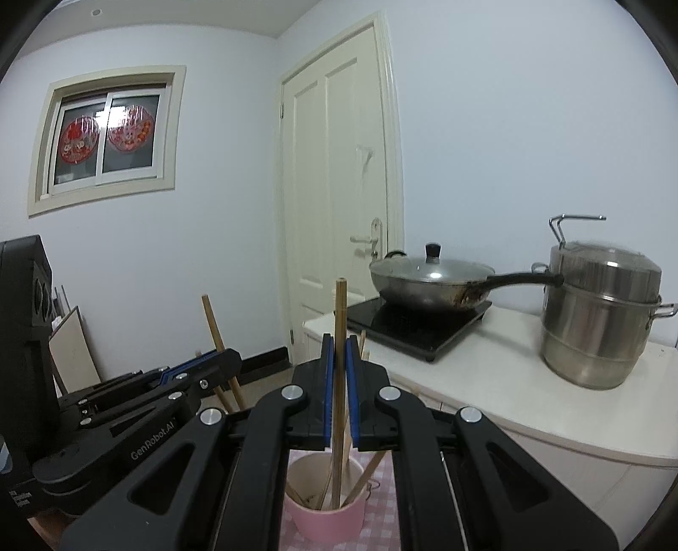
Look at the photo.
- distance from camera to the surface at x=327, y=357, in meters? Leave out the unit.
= 0.098
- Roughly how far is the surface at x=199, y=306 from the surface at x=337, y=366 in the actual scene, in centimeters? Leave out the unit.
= 158.0
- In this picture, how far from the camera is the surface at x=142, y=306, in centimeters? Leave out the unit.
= 121.0
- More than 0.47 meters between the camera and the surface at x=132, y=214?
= yes
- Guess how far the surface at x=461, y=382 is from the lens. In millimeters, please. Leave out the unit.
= 382
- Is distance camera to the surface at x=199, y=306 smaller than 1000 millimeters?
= no
